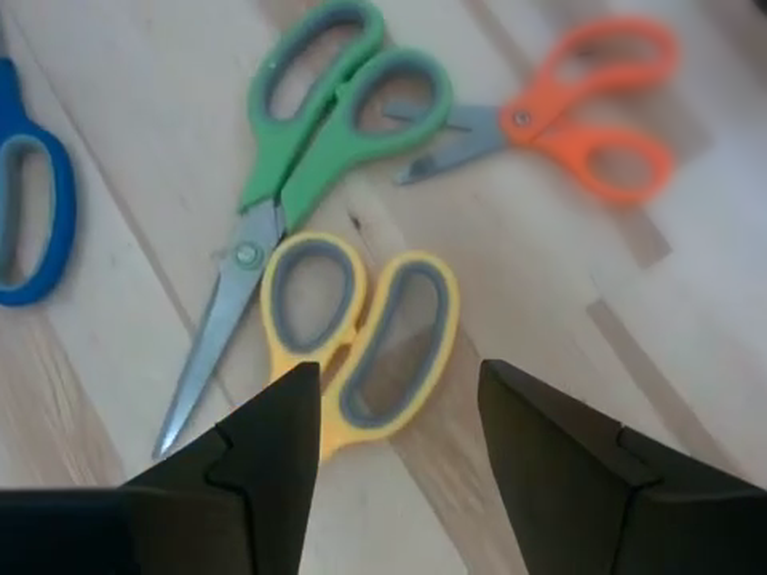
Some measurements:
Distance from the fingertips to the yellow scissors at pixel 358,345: 0.09 m.
